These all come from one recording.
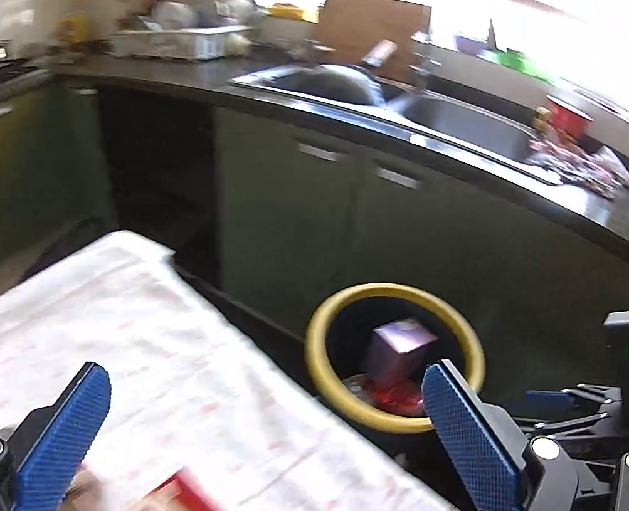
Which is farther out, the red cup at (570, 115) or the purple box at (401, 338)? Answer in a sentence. The red cup sits farther back.
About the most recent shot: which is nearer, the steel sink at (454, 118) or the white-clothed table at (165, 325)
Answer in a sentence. I'd say the white-clothed table.
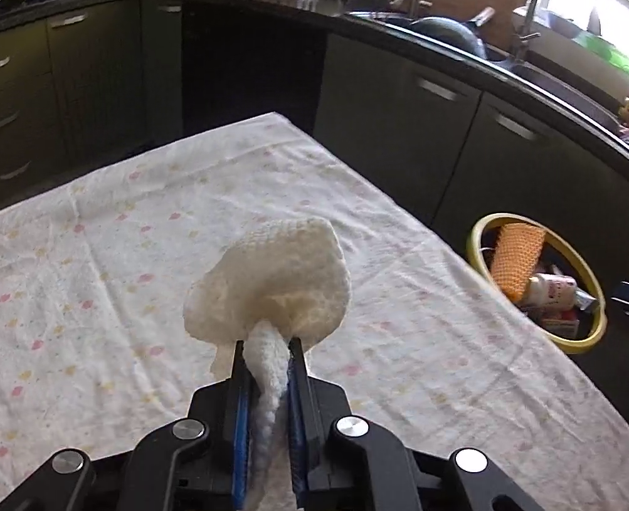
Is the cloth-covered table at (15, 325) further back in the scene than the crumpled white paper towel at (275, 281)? yep
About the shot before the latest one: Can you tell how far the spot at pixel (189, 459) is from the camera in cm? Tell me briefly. 28.6 cm, roughly.
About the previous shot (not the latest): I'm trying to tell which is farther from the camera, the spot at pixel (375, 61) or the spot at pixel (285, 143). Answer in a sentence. I think the spot at pixel (375, 61).
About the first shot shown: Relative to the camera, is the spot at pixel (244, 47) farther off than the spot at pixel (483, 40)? yep
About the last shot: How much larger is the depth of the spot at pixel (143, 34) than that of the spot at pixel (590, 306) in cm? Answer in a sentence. The gap is 81.0 cm.
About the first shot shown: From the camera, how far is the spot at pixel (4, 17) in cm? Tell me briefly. Roughly 112.5 cm from the viewpoint.
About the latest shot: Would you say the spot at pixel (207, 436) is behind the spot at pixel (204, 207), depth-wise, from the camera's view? nope
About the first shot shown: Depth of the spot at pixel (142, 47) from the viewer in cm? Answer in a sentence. It's about 122.5 cm away.
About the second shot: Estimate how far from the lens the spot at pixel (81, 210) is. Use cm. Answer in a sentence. Its depth is about 29.1 cm.
